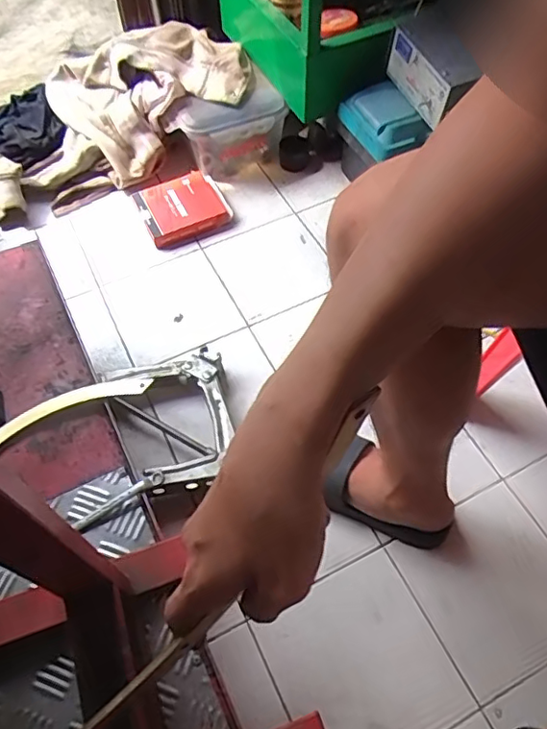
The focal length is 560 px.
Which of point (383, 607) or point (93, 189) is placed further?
point (93, 189)

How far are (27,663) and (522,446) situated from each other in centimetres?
67.0

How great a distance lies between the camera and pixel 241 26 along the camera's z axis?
1102mm

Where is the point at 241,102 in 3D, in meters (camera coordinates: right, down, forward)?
(-0.058, -0.480, 0.996)

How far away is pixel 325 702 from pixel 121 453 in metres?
0.363

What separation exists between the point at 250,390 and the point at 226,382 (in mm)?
41

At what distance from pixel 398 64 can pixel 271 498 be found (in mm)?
872

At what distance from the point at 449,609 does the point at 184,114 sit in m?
0.888

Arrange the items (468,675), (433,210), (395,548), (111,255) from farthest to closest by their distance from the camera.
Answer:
(111,255), (395,548), (468,675), (433,210)

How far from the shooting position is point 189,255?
1.005 m

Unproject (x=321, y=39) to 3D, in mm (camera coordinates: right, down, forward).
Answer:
(78, -532, 892)

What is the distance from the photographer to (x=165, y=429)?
0.794 m

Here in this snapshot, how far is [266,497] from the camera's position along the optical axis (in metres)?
0.246

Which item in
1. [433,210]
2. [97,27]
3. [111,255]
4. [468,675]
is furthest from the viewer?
[97,27]

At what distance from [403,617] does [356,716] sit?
119 millimetres

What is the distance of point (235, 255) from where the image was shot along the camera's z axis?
3.364 feet

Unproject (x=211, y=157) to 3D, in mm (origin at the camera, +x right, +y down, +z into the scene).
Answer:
(-123, -408, 1071)

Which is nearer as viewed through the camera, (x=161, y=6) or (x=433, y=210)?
(x=433, y=210)

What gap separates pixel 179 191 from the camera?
1.036m

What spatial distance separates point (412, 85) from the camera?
2.893ft

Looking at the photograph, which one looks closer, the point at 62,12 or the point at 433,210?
the point at 433,210

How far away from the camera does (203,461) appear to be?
29.25 inches

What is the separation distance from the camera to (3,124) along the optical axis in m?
1.071
